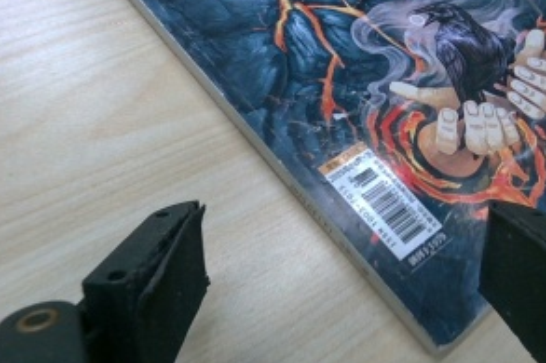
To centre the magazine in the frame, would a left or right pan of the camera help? right
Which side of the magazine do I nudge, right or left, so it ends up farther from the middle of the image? left
